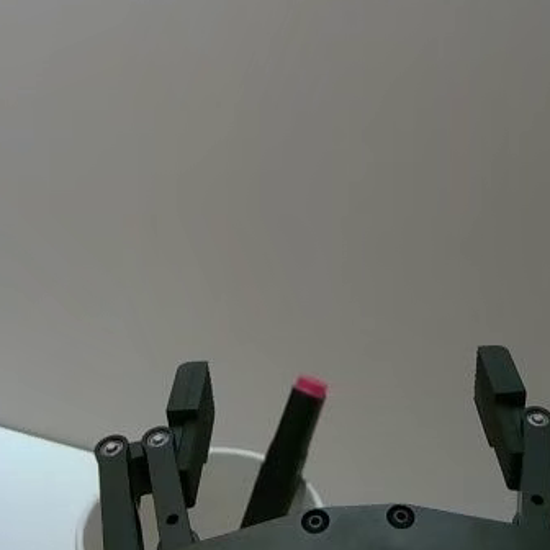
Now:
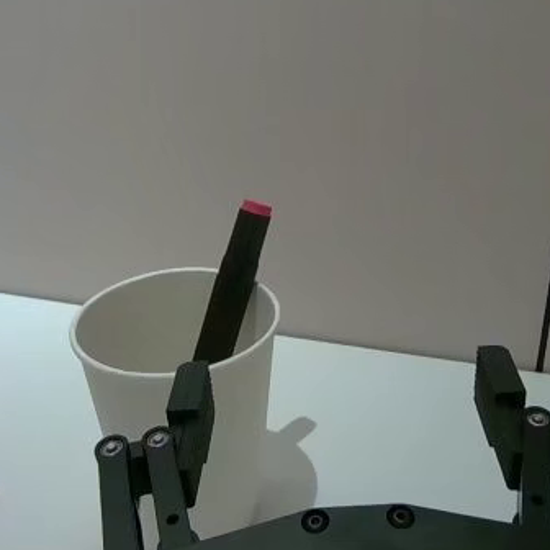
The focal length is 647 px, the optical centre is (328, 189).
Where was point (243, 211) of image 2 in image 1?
[296, 391]
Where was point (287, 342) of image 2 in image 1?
hidden
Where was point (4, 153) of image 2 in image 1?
[52, 286]
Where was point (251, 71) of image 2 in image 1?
[314, 221]
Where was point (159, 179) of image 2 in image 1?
[208, 327]
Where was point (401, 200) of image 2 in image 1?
[472, 374]
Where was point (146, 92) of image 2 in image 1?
[203, 235]
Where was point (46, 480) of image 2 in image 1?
out of view
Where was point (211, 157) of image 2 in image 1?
[265, 309]
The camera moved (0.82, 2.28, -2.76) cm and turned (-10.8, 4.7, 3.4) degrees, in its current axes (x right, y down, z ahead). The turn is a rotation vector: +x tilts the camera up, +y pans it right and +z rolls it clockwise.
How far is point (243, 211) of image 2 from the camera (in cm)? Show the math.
In image 1: (296, 391)
Lens distortion: small
With the camera's turn undone = (296, 391) rotated by (10.8, -4.7, -3.4) degrees = (253, 267)
Shift in y = 267 − 211 = 56 px
Pixels from centre = 267 − 189 = 78 px
Depth = (focal length × move down − pixels from centre × move ahead) / shift = (647 × 2.28 − 78 × (-2.76)) / 56 = (1475.16 − (-215.28)) / 56 = 1690.44 / 56 = 30.2 cm
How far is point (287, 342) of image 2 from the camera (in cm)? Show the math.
In image 1: hidden, so can't triangulate
Depth by eye ≈ 46.2 cm
